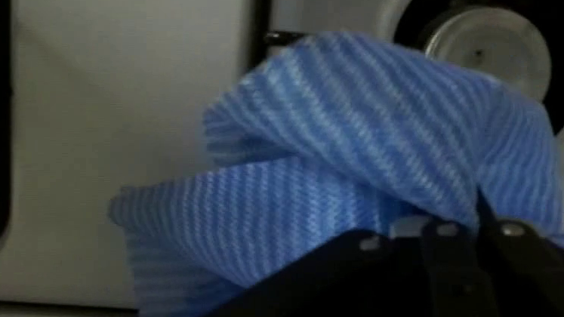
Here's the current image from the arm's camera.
### Please determine whether the spot at (223,88) is closer to the camera than the spot at (442,269).
No

### How far from the camera would you say the spot at (493,56) is?
Around 25.0 cm.

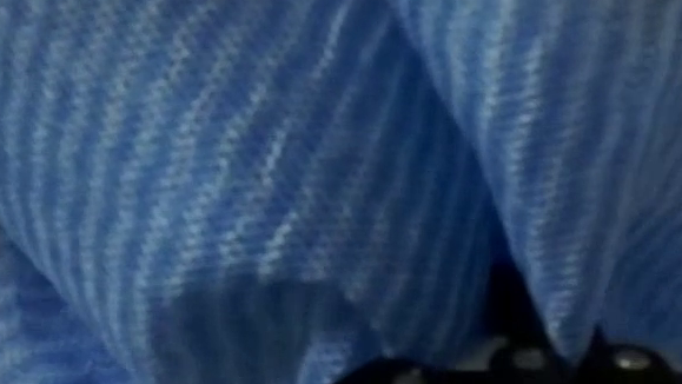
### How far from the camera would you say the spot at (554,276) is?
Around 13.9 cm.

